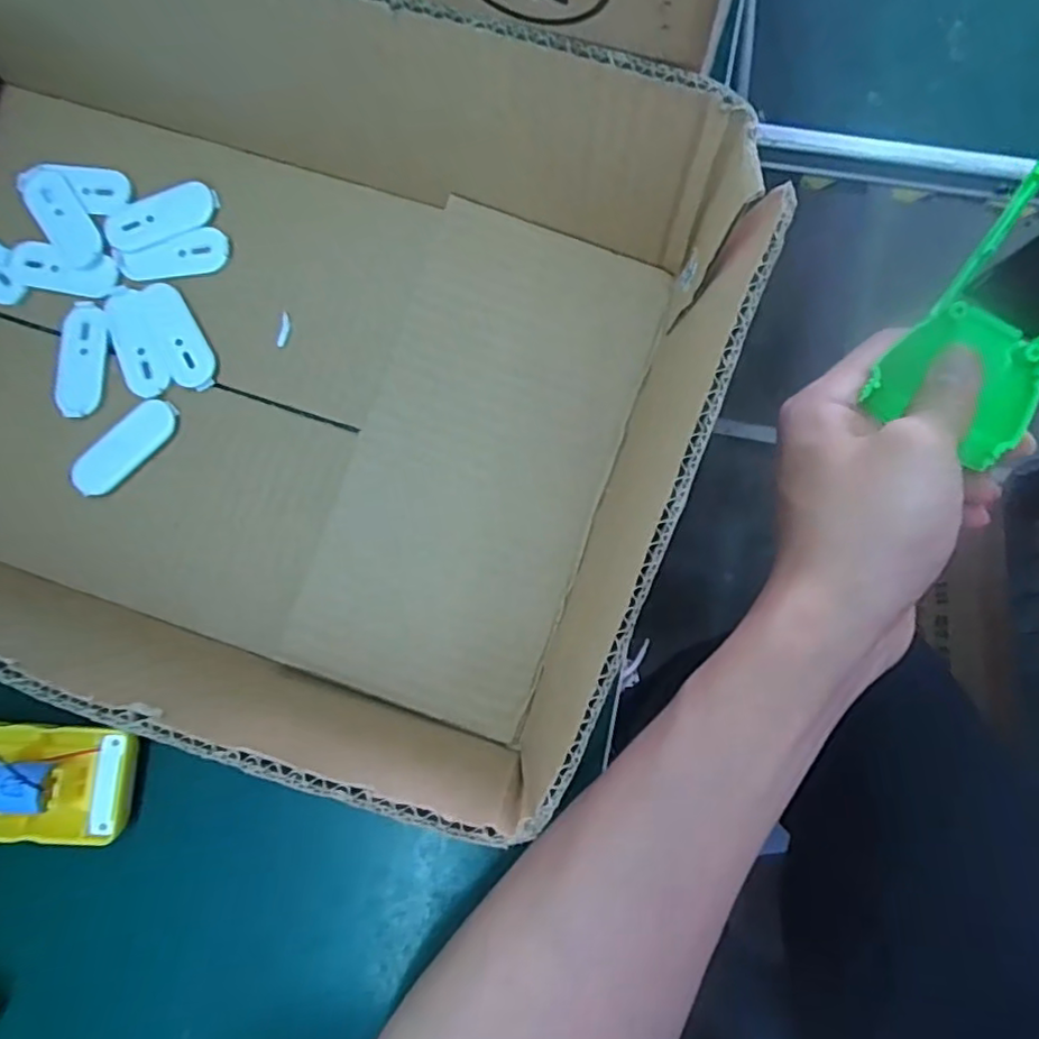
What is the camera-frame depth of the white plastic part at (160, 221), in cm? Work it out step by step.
Edges: (105, 237), (216, 196)
Actual size across the line of sight ≈ 5.0 cm
Apparent size = √((216 − 105)² + (237 − 196)²) = 118 px
Focal length ≈ 690 px
Depth = focal length × actual size / apparent size = 690 × 5.0 / 118 = 29.2 cm
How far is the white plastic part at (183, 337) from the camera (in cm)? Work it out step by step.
Edges: (152, 285), (204, 389)
Actual size across the line of sight ≈ 5.0 cm
Apparent size = √((204 − 152)² + (389 − 285)²) = 116 px
Depth = focal length × actual size / apparent size = 690 × 5.0 / 116 = 29.7 cm
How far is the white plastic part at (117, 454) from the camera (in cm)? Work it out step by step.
Edges: (77, 491), (173, 406)
Actual size across the line of sight ≈ 5.3 cm
Apparent size = √((173 − 77)² + (491 − 406)²) = 128 px
Depth = focal length × actual size / apparent size = 690 × 5.3 / 128 = 28.6 cm
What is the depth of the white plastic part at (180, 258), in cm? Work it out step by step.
Edges: (122, 275), (229, 242)
Actual size across the line of sight ≈ 4.8 cm
Apparent size = √((229 − 122)² + (275 − 242)²) = 112 px
Depth = focal length × actual size / apparent size = 690 × 4.8 / 112 = 29.6 cm
